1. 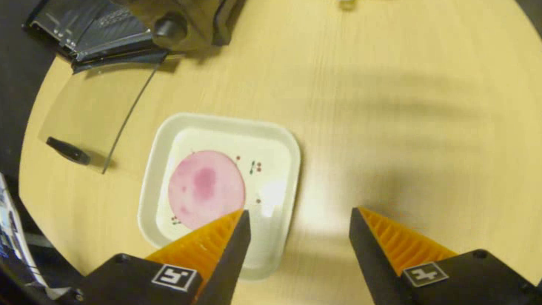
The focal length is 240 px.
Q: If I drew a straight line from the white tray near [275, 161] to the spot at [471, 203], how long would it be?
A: That's roughly 18.4 centimeters.
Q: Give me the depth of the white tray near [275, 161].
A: About 20.7 centimeters from the camera.
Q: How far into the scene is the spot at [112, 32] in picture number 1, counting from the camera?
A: 27.9 centimeters from the camera.
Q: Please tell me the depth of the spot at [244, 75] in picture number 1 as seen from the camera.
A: It's roughly 23.8 centimeters from the lens.
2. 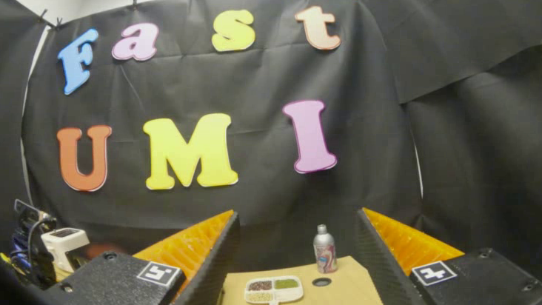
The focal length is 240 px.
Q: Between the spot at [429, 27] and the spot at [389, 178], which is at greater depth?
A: It would be the spot at [389, 178].
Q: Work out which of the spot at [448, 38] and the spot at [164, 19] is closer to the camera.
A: The spot at [448, 38] is in front.
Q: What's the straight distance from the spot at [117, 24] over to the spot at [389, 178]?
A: Roughly 148.3 centimeters in a straight line.
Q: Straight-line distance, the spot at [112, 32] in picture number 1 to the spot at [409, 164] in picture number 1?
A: roughly 45.1 centimeters
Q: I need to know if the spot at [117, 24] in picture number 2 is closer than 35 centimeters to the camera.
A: no
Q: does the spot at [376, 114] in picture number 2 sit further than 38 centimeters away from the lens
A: yes
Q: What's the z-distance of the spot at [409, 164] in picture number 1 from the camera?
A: 17.6 centimeters.
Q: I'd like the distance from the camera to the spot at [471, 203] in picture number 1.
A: Roughly 15.0 centimeters.
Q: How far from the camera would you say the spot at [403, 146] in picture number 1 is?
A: 18.0 centimeters, roughly.
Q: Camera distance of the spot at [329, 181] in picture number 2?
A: 89.7 centimeters from the camera.
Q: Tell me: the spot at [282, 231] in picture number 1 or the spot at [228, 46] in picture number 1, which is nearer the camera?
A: the spot at [282, 231] in picture number 1
